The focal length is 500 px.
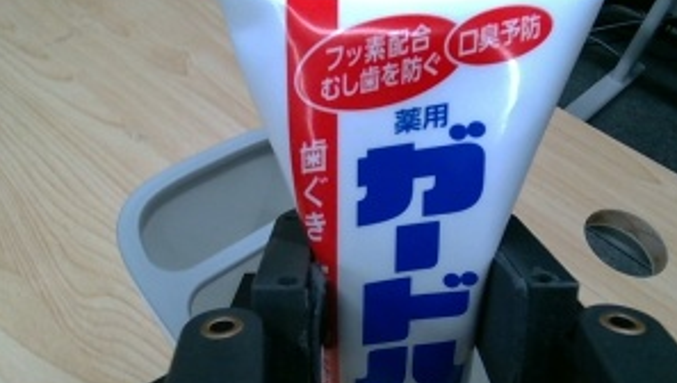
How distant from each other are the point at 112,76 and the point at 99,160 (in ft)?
0.268

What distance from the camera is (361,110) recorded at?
68 mm

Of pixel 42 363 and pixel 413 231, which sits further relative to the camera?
pixel 42 363

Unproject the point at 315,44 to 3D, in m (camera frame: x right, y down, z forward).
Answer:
(-0.003, -0.019, 0.065)

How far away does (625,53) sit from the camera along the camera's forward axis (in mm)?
1513

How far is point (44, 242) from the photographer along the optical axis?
26.2 centimetres

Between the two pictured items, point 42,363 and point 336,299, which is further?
point 42,363

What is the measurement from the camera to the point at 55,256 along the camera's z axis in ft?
0.844

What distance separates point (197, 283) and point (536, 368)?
3.45 inches

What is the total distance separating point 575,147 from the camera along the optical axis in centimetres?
34.6

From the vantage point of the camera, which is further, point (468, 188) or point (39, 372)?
point (39, 372)

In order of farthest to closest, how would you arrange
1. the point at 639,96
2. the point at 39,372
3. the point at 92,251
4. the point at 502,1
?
the point at 639,96 > the point at 92,251 > the point at 39,372 > the point at 502,1

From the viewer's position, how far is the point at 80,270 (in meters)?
0.253

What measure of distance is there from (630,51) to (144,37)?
5.085 feet

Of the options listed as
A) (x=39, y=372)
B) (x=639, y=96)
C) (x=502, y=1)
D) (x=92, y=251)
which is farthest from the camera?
(x=639, y=96)

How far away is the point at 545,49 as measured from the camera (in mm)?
67

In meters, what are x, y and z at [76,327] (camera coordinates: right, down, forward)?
(-0.123, 0.064, 0.234)

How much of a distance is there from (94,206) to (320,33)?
0.836 ft

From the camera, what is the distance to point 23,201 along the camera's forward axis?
278mm

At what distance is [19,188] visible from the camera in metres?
0.283

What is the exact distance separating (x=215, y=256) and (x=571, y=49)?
102 millimetres

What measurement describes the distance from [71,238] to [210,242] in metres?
0.150

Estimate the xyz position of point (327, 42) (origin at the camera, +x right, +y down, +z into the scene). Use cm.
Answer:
(-0.1, -1.9, 6.5)
